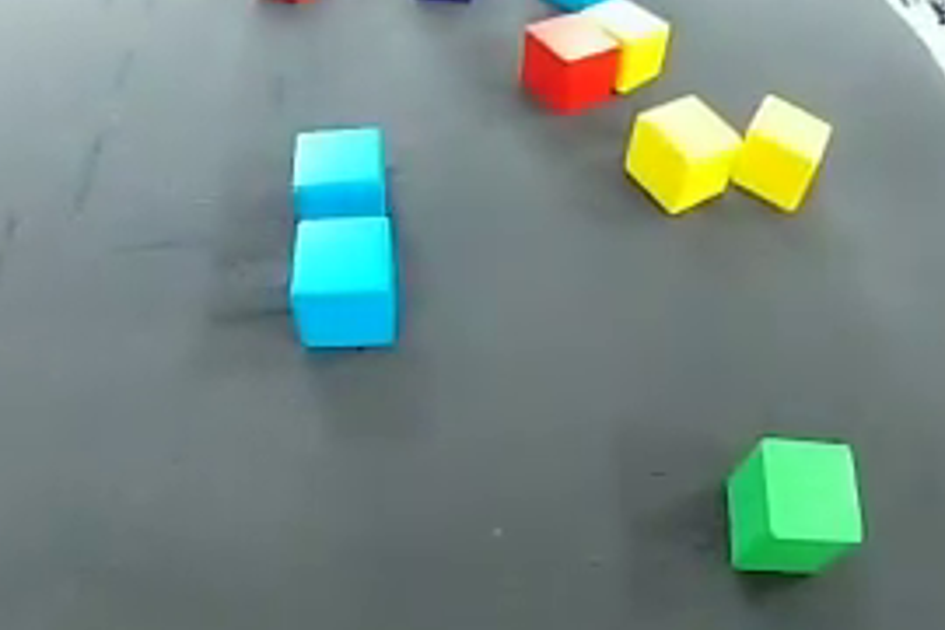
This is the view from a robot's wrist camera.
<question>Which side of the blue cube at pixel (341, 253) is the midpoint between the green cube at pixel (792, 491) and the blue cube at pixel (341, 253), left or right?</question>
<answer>right</answer>
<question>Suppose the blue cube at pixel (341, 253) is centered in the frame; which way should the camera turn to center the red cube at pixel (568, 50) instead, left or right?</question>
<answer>right</answer>
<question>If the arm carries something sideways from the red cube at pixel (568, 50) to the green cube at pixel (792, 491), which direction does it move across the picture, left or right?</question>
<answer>right</answer>
